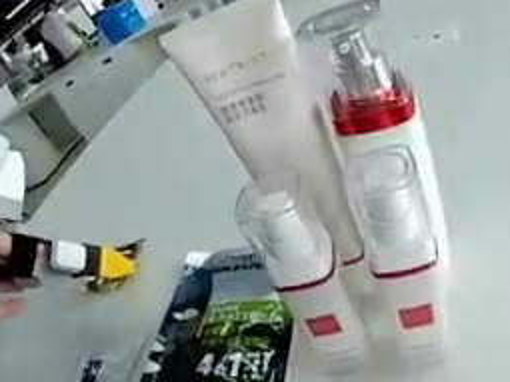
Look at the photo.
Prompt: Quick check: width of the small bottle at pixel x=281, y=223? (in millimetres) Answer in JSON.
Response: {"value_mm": 29}

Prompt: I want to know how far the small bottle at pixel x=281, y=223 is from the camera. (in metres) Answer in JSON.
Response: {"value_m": 0.160}

